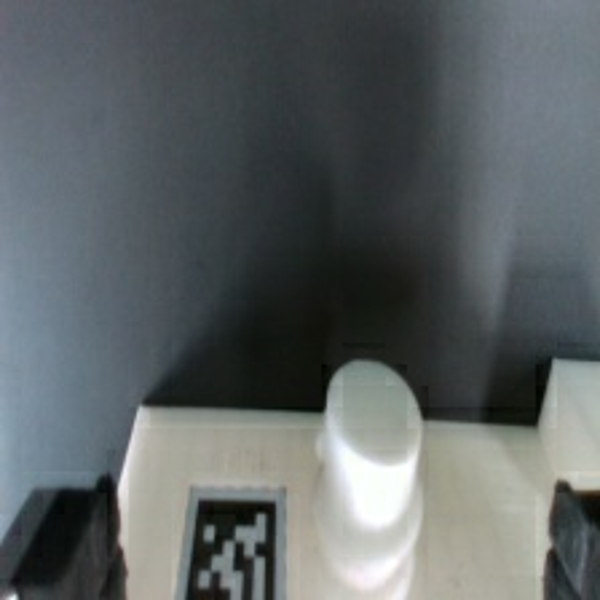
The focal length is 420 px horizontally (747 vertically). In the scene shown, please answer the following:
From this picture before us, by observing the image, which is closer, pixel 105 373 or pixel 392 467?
pixel 392 467

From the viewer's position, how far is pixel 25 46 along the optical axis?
0.308ft

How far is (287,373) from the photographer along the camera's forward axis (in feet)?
0.402

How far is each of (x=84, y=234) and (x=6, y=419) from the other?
0.147 feet

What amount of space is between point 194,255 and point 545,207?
0.302 feet

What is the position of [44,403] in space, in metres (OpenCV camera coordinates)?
(-0.075, 0.017, 0.122)

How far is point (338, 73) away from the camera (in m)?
0.099

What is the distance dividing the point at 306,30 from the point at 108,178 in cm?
5.2

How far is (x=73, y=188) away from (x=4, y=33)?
2.3cm

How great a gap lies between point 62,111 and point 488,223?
10.6 centimetres

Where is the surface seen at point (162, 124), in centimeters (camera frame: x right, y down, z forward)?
(-3.4, -2.3, 10.0)

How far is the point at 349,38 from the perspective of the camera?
0.097 m

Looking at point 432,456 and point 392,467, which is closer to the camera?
point 392,467

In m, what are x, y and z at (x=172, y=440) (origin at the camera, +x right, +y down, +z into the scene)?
(-0.036, 0.023, 0.117)

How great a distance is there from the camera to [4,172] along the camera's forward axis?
0.335ft

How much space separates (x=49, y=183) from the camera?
0.103 meters

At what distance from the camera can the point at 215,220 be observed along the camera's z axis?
0.354 feet

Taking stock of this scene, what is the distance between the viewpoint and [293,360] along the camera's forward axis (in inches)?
4.77

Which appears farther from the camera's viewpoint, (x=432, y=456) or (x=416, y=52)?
(x=432, y=456)

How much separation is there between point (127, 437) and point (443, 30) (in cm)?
10.7

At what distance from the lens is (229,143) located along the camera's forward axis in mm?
102
